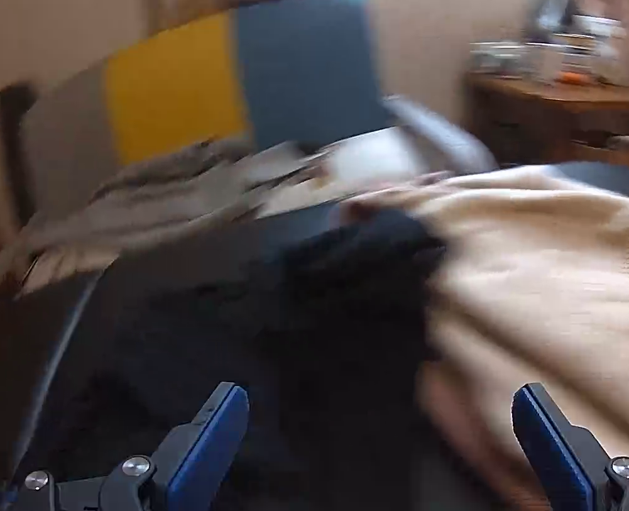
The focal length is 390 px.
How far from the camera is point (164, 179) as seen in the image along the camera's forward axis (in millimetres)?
864

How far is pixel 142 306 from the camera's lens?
1.394 feet

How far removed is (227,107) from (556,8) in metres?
1.20

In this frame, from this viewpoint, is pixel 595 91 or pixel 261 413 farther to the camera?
pixel 595 91

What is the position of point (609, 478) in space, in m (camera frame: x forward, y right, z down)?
(0.051, 0.059, 0.046)

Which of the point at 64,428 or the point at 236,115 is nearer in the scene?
the point at 64,428

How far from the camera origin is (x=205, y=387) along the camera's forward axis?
309mm

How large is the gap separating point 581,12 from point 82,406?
198.4cm

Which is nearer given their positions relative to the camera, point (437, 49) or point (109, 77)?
point (109, 77)

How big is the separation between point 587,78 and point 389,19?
70.8 cm

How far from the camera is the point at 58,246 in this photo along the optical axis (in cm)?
78.8

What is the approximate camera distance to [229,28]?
2.892ft

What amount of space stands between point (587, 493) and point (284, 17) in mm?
1107

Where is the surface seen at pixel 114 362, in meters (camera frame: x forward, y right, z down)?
(0.358, -0.216, 0.107)

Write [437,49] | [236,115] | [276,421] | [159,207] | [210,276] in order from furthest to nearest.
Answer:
[437,49] → [236,115] → [159,207] → [210,276] → [276,421]

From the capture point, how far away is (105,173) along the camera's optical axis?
87.0 centimetres

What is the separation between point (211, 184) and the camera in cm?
79.0

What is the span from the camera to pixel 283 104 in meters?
0.99

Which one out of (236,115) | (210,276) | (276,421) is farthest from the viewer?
(236,115)

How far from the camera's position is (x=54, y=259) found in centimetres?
77.9

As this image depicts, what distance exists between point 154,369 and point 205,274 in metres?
0.13

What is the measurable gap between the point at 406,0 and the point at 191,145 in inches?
35.23

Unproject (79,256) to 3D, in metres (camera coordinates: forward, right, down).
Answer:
(0.775, -0.551, -0.006)
